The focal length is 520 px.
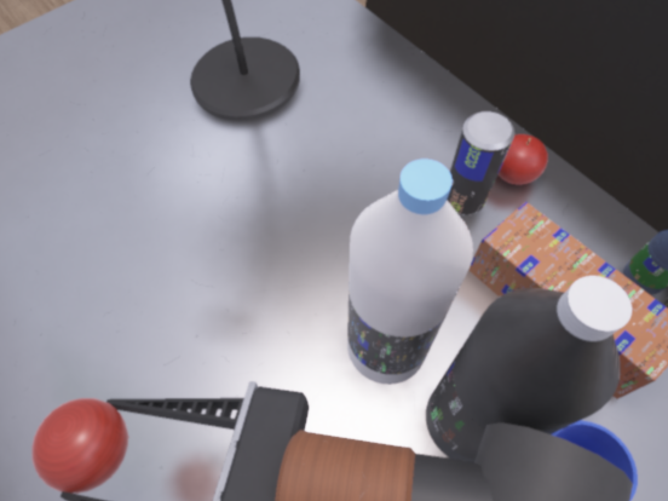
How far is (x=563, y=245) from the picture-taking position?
0.558 m

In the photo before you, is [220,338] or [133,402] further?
[220,338]

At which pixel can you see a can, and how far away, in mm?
(478, 160), 568 mm

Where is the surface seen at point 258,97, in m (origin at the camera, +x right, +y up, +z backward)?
(-0.111, 0.224, -0.746)

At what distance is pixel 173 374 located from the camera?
22.43 inches

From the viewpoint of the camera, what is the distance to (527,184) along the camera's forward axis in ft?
2.252

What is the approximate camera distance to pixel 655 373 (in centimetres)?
49.3

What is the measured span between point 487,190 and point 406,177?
1.112ft

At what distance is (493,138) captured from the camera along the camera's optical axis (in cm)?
55.2

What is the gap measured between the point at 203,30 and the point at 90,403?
67.8 cm

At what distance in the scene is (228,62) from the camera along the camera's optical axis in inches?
30.79

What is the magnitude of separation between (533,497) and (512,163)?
0.445 metres

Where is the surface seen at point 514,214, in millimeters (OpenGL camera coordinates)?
(195, 39, -576)

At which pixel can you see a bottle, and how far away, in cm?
[404,274], 34.9 cm

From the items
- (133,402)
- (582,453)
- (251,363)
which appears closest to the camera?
(582,453)

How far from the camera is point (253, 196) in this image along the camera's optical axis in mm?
684

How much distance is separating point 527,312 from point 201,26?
29.81 inches

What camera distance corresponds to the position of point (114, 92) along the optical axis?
2.564 ft

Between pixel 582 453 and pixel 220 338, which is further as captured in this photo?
pixel 220 338
